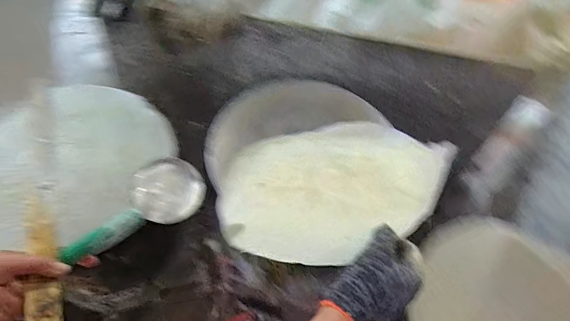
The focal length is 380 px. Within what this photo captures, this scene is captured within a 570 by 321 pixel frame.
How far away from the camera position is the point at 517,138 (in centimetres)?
113.9

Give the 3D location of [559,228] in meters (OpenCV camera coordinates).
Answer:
(0.791, 0.196, 1.090)

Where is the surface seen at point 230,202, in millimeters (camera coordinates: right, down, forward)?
(-90, 69, 623)

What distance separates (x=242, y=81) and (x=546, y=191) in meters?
0.953

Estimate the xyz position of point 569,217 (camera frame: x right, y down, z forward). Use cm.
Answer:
(79.8, 15.9, 106.2)

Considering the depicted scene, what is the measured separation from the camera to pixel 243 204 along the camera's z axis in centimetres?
61.2

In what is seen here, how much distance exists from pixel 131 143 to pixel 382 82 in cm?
68.6

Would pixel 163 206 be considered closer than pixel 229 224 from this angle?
Yes

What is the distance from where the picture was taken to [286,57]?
101.5 cm

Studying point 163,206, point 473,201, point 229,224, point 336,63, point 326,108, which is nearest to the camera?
point 163,206

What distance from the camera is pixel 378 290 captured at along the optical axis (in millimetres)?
393

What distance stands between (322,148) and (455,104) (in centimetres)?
58.3

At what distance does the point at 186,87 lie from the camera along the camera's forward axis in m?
1.156

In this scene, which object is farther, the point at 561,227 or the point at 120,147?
the point at 561,227

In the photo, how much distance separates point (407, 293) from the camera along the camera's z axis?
408 millimetres

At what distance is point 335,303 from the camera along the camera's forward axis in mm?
393

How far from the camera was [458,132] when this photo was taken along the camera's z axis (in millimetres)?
1142

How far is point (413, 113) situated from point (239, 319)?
0.916 m

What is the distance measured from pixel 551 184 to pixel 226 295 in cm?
109.9

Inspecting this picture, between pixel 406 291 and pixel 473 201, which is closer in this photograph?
pixel 406 291

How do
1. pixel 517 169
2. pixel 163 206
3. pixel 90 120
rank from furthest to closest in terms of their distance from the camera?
1. pixel 517 169
2. pixel 90 120
3. pixel 163 206

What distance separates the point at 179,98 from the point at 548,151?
1.101 m

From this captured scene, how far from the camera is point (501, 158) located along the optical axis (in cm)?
119.3
